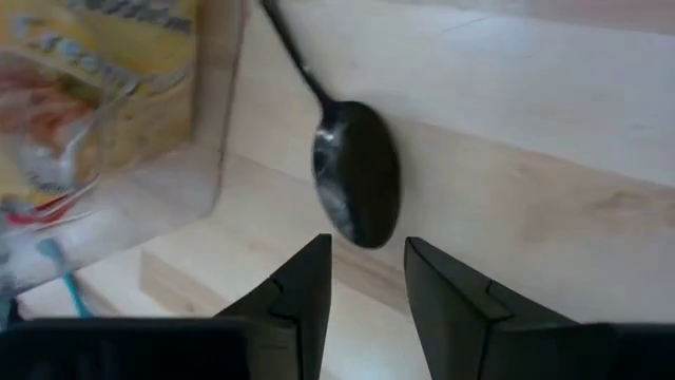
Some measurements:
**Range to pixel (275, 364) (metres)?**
Depth: 0.044 metres.

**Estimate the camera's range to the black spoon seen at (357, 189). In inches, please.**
I'd estimate 5.4 inches.

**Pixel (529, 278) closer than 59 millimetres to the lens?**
no

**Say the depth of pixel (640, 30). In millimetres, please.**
107 millimetres.

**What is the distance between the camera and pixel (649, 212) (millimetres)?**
That's 113 millimetres.

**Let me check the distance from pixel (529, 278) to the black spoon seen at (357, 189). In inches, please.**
About 3.0 inches.

